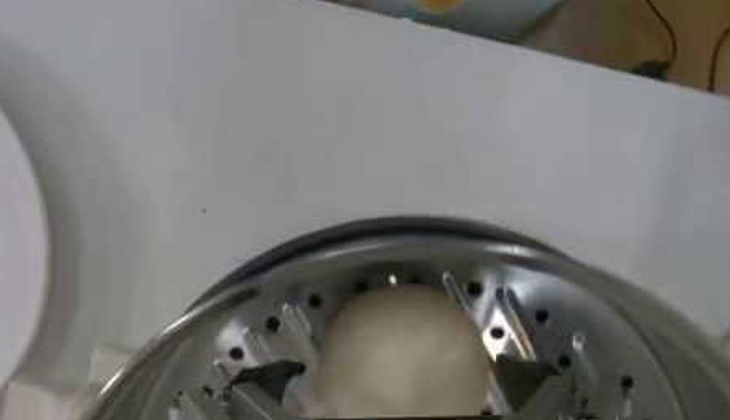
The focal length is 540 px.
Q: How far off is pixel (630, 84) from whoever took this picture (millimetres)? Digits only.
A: 384
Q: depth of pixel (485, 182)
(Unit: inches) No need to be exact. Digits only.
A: 15
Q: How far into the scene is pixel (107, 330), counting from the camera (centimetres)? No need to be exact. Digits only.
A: 41
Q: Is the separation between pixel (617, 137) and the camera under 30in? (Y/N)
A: Y
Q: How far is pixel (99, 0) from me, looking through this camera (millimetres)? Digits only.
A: 389
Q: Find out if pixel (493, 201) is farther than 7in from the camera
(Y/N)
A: Y
